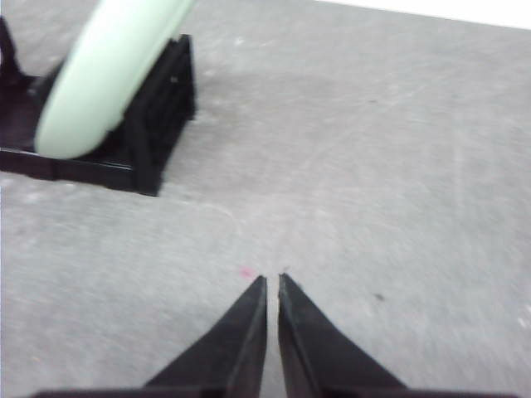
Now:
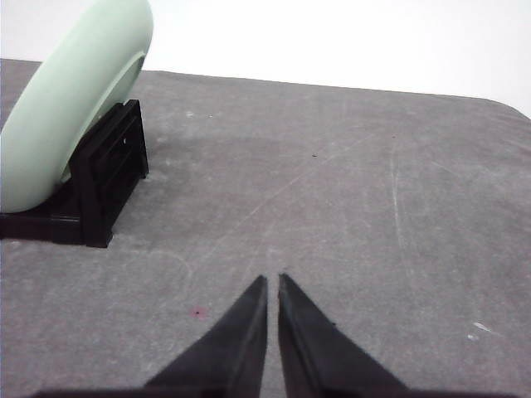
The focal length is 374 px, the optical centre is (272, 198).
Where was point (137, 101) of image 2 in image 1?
[188, 37]
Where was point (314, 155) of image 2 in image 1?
[372, 101]
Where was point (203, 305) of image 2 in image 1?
[251, 265]
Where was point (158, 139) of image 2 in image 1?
[205, 73]
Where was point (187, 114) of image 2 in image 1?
[237, 42]
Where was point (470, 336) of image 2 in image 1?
[521, 320]
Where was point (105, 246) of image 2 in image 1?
[157, 195]
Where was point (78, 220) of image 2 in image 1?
[130, 168]
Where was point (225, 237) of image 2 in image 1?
[274, 193]
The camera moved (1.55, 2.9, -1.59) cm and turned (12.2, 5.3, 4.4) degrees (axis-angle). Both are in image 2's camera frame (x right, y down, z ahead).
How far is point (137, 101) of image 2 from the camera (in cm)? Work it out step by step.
Match in image 1: (188, 37)
Lens distortion: small
Without the rotation = (188, 37) rotated by (-12.2, -5.3, -4.4) degrees = (149, 130)
Parallax in y = 130 - 101 = 29 px
Pixels from centre = 130 - 198 = -68 px
Depth = (focal length × move down - pixels from centre × move ahead) / parallax = (374 × 2.9 - (-68) × (-1.59)) / 29 = (1084.6 - 108.12) / 29 = 976.48 / 29 = 33.7 cm
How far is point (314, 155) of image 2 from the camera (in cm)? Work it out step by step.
Match in image 1: (372, 101)
Lens distortion: small
Without the rotation = (372, 101) rotated by (-12.2, -5.3, -4.4) degrees = (329, 178)
Parallax in y = 178 - 155 = 23 px
Pixels from centre = 178 - 198 = -20 px
Depth = (focal length × move down - pixels from centre × move ahead) / parallax = (374 × 2.9 - (-20) × (-1.59)) / 23 = (1084.6 - 31.8) / 23 = 1052.8 / 23 = 45.8 cm
